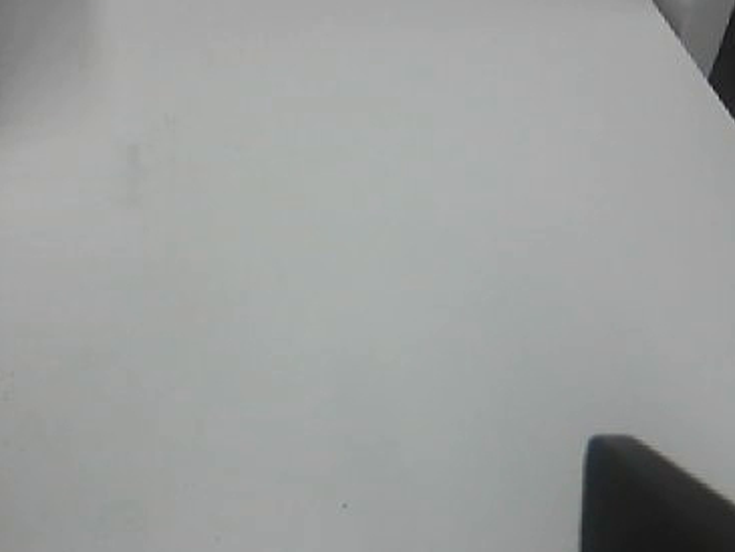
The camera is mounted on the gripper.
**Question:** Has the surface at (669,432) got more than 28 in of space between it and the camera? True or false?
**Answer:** False

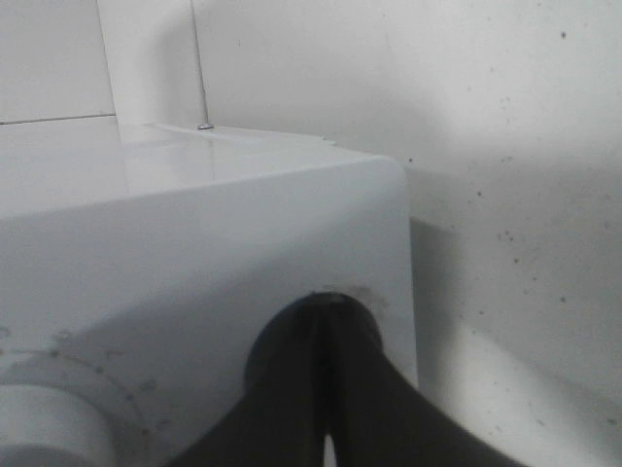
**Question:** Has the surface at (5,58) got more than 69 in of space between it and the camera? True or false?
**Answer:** False

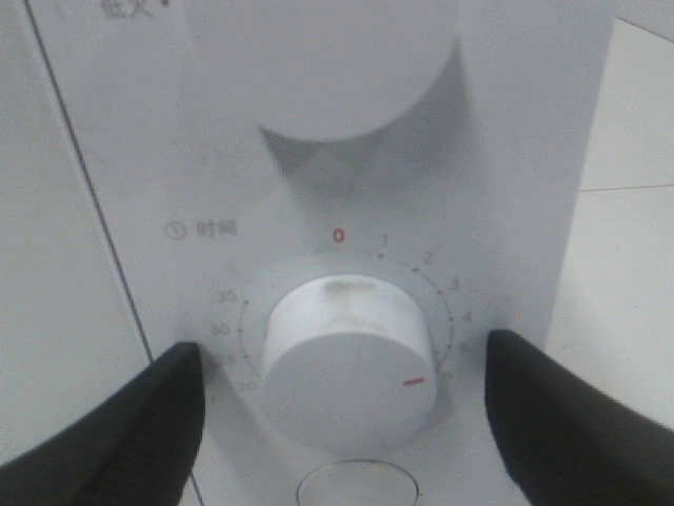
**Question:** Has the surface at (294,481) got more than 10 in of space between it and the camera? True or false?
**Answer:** False

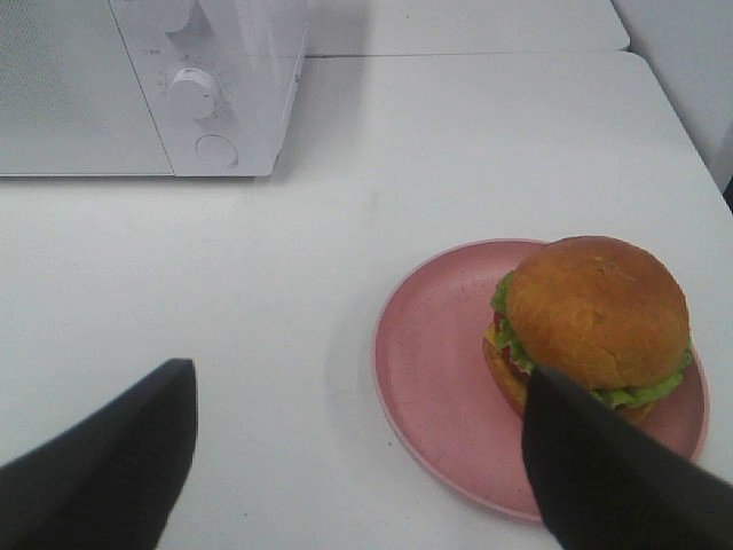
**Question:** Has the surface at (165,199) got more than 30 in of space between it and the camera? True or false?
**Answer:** False

